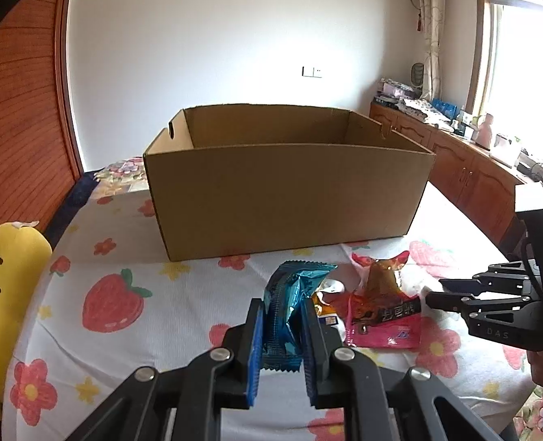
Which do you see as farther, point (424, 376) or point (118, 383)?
point (118, 383)

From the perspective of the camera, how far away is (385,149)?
221mm

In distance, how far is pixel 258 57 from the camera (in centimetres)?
158.7

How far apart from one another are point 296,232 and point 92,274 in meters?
0.24

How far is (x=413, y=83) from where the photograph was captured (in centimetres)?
180.8

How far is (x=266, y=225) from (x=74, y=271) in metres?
0.24

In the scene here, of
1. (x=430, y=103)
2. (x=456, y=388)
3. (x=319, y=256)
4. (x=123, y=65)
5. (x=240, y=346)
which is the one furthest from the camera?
(x=430, y=103)

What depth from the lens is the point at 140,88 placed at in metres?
1.49

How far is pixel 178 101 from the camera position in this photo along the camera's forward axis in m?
1.65

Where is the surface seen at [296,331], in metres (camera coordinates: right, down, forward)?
(0.011, 0.050, 0.104)

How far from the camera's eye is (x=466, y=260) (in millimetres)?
274

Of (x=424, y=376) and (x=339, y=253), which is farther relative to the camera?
(x=339, y=253)

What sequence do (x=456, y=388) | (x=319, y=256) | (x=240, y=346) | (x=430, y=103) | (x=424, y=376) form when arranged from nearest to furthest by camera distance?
(x=424, y=376)
(x=240, y=346)
(x=456, y=388)
(x=319, y=256)
(x=430, y=103)

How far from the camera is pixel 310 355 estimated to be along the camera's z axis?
0.252 feet

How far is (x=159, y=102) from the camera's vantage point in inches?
63.40

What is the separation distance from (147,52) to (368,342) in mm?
2031

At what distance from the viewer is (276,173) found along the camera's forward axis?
0.710 feet

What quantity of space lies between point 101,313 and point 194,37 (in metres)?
1.89

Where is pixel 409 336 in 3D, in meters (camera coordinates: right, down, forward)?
(0.122, 0.101, 0.179)

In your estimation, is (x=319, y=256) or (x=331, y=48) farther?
(x=331, y=48)

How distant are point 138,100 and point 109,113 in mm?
266

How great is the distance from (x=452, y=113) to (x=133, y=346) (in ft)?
6.97

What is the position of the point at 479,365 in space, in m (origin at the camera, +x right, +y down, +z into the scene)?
(0.201, 0.135, 0.146)
